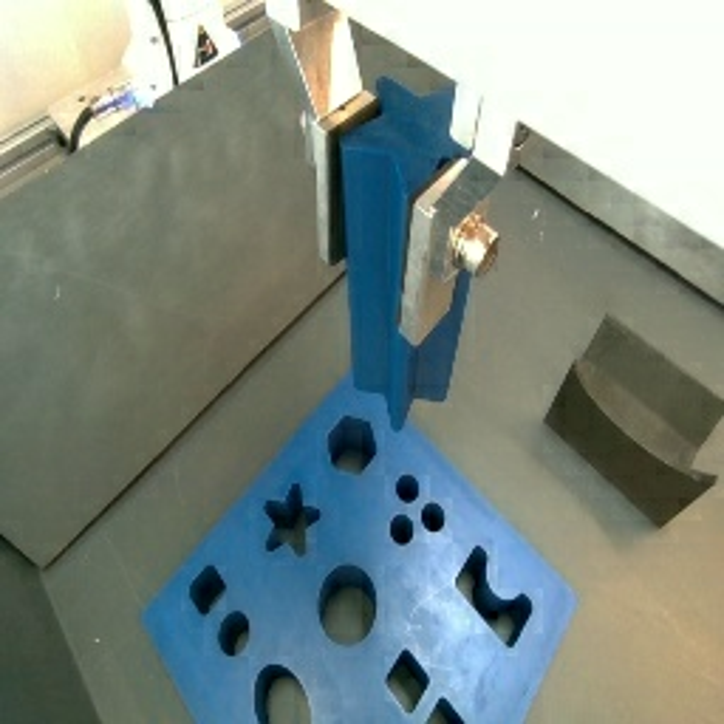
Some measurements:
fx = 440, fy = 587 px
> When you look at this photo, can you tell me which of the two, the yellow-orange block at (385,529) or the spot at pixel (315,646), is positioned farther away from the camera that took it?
I can't find the yellow-orange block in this picture.
> Depth of the flat blue board at (354,595) from the viewer? Round it.
37 cm.
> The spot at pixel (550,533) — depth? Round it.
39 cm.
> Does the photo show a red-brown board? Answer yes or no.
No.
